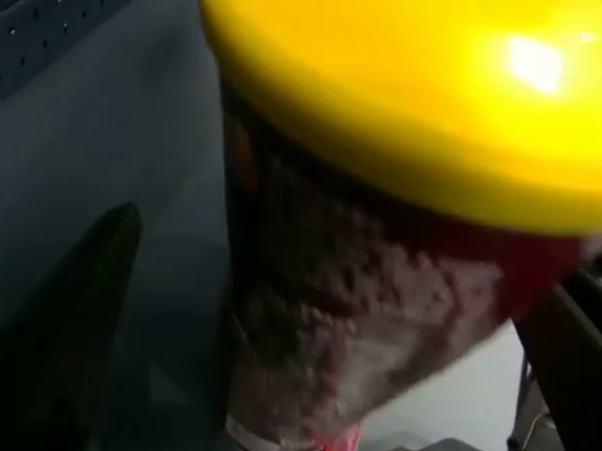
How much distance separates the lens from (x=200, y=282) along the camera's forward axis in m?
0.248

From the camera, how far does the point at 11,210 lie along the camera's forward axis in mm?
259

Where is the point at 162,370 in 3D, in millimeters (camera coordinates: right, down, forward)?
(-70, 73, 215)

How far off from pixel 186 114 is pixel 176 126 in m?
0.016

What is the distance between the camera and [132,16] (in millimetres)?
414

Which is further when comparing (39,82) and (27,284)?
(39,82)

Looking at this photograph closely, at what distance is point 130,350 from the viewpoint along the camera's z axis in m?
0.218

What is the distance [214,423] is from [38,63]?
31.0 centimetres

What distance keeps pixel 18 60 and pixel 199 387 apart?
11.13 inches

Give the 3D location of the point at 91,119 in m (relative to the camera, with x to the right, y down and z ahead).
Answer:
(-0.154, -0.078, 0.317)

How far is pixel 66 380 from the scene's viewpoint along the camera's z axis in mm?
78

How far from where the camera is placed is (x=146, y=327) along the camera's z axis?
0.745 ft

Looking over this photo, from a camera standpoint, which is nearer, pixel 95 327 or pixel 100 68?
pixel 95 327

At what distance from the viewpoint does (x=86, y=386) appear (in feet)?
0.284

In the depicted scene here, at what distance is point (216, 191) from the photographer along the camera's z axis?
0.947 ft

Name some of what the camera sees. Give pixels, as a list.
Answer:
- can (373, 311)

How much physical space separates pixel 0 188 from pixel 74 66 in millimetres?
139

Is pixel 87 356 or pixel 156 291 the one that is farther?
pixel 156 291
